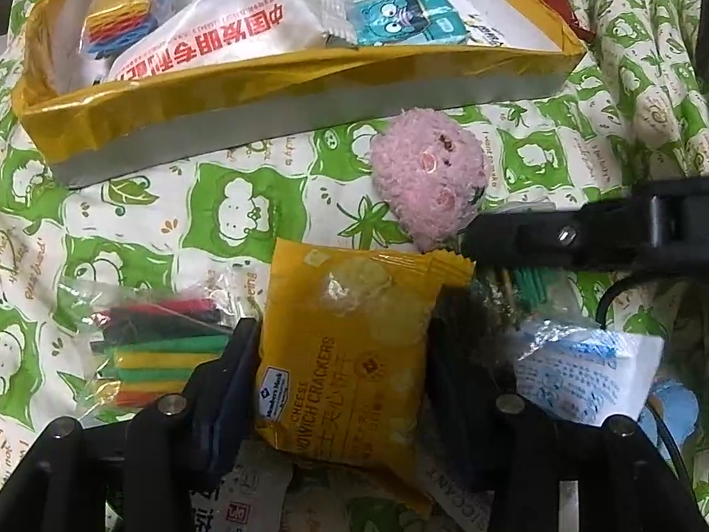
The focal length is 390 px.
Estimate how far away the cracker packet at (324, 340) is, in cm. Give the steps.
True span ≈ 4.5 cm
Endpoints: (262, 323), (424, 367)
Span in the image = sqrt((424 - 262)^2 + (367 - 323)^2) = 168 px
Distance from the camera = focal length * true span / span in the image = 390 * 4.5 / 168 = 10.4 cm
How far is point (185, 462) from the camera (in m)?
0.063
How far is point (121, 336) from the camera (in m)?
0.100
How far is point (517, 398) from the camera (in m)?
0.075
